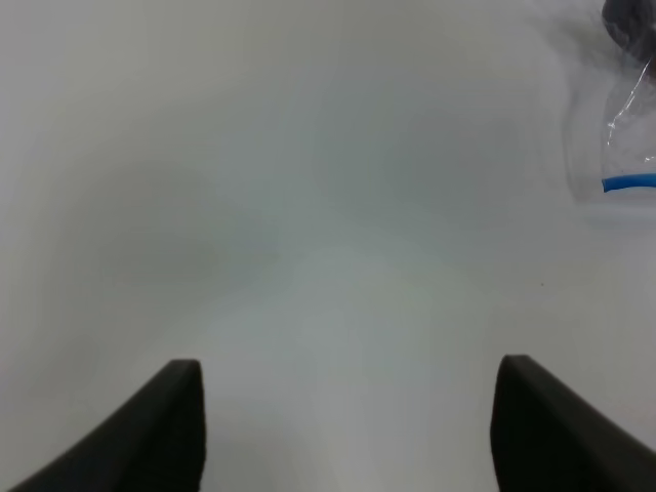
To bring the tool in line with the blue strip, nudge it right.
The approach-axis offset between the TCP and the blue strip is 33.7 centimetres.
